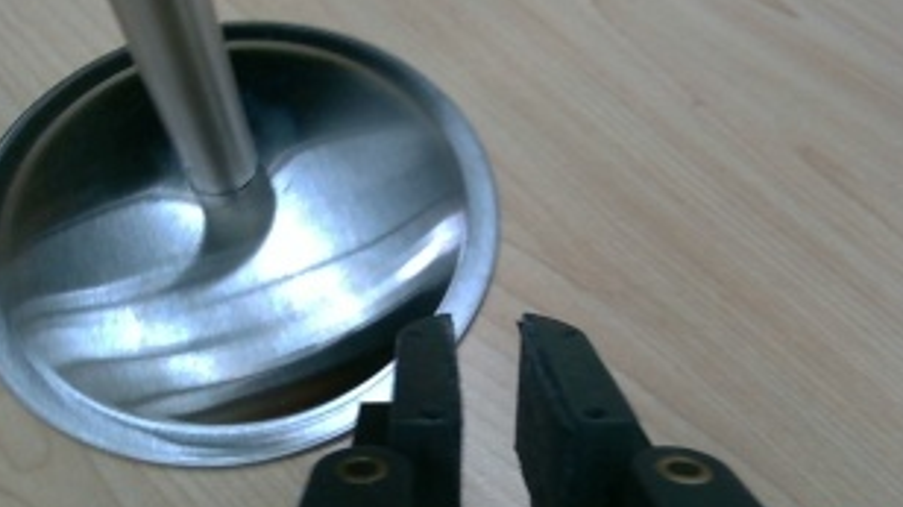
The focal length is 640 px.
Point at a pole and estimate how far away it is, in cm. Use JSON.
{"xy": [186, 95], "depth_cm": 13.6}
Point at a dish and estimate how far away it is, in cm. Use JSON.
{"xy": [177, 341], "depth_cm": 16.2}
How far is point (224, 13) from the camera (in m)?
0.216
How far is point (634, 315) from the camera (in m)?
0.176
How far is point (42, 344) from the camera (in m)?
0.159
